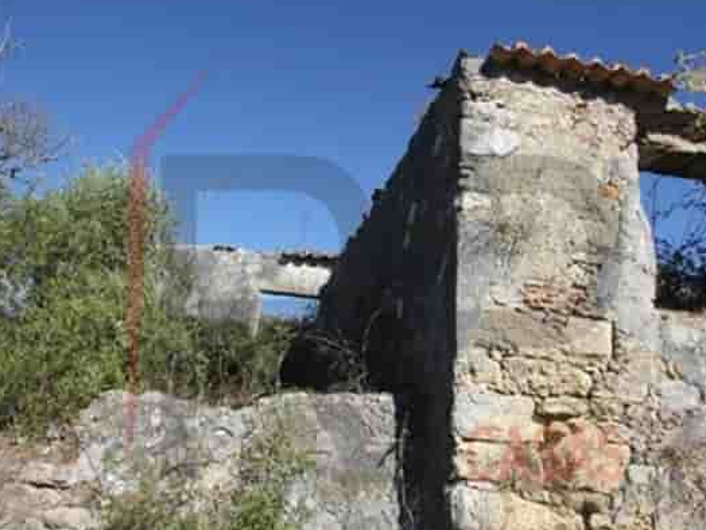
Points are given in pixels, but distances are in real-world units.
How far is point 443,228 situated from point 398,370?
1.17m

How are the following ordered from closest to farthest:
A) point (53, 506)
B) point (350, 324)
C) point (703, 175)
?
1. point (53, 506)
2. point (703, 175)
3. point (350, 324)

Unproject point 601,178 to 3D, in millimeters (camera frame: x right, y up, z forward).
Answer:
(1651, 573, 5401)

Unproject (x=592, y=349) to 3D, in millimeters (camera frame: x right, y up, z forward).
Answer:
(1476, -524, 5026)

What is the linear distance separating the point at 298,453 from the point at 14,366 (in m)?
1.83

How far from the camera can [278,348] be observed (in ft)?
25.9

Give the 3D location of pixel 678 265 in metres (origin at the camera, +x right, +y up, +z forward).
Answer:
(2.70, 0.00, 6.73)

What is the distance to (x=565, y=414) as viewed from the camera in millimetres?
4849

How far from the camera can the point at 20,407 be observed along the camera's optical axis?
501cm

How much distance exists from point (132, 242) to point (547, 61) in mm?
3591

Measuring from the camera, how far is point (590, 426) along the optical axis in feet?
16.0

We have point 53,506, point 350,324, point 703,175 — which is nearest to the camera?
point 53,506

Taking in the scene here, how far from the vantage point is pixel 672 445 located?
16.5 ft

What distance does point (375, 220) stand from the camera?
296 inches

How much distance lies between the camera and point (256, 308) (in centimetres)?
1179

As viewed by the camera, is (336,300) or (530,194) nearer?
(530,194)

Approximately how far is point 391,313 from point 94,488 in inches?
101

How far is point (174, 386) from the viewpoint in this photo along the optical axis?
218 inches

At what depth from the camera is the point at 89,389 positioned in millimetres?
5047

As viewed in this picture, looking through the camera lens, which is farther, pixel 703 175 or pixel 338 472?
pixel 703 175

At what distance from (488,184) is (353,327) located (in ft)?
8.99

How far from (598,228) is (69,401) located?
3.49 metres
